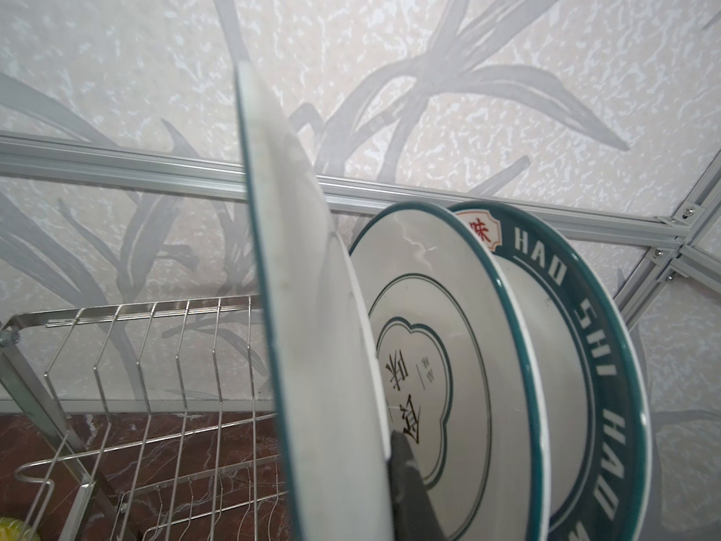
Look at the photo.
- What's the z-distance of the spot at (81, 305) from the camera? In m, please. Digits only.
= 0.442
- which of the spot at (492, 469) and the spot at (118, 421) does the camera see from farther away
= spot at (118, 421)
- Less than 0.2 m from the camera: is that where the spot at (184, 121) is?
= no
- Would you say the spot at (115, 186) lies more than 0.6 m from where the camera is?
= no
- What's the camera depth reading for the spot at (687, 48)? In m, please. Digits only.
= 0.329
- What's the depth of the spot at (383, 204) in this frame? In m, please. Digits only.
= 0.369
